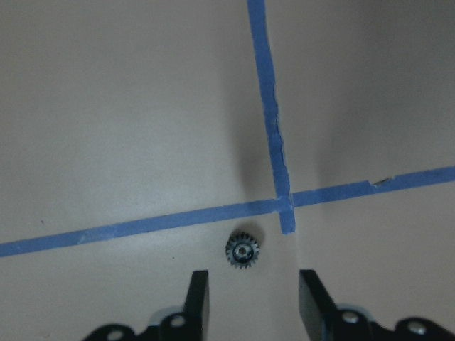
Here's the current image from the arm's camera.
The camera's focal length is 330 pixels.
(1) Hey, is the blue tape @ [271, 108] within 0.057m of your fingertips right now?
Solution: No
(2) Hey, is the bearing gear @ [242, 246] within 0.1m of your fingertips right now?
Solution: Yes
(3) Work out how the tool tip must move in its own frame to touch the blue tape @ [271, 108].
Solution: Right: 0.014m, up: 0.092m, forward: 0.053m
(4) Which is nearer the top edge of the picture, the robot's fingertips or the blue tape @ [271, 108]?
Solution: The blue tape @ [271, 108]
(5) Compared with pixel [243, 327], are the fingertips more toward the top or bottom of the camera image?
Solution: Top
